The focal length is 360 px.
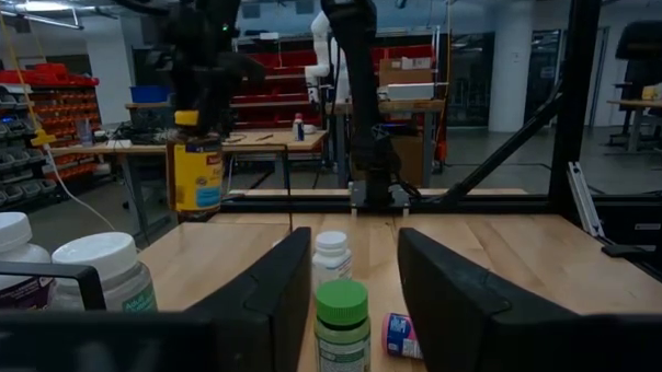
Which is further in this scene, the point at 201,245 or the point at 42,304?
the point at 201,245

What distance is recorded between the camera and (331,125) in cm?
274.4

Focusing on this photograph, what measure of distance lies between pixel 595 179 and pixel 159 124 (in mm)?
4016

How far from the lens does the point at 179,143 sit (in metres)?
0.44

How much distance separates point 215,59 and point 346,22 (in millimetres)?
300

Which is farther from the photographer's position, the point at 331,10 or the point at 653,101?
the point at 653,101

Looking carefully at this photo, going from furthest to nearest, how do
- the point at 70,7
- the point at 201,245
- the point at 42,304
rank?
1. the point at 70,7
2. the point at 201,245
3. the point at 42,304

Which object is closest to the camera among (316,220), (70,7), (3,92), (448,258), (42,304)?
(448,258)

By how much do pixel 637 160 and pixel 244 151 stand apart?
4.45 metres

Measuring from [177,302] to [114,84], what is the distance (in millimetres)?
5538

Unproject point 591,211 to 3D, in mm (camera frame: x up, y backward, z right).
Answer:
(-46, -637, 469)

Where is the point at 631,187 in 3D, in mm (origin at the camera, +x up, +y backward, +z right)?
(-15, -3103, 2639)

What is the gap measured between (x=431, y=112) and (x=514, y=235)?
203.4cm

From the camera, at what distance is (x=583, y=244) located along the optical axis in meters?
0.58

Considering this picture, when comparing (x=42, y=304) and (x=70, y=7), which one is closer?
(x=42, y=304)

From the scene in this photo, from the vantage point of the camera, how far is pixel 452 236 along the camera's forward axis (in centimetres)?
62.6

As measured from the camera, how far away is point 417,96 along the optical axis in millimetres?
2395

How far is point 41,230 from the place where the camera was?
3001 millimetres

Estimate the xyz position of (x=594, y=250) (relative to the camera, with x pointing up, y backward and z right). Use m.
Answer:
(-0.101, -0.559, 0.416)

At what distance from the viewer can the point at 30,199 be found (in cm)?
358.3

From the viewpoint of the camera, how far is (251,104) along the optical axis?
3.60 metres

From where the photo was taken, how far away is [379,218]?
0.73 metres

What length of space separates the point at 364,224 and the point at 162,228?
9.299ft
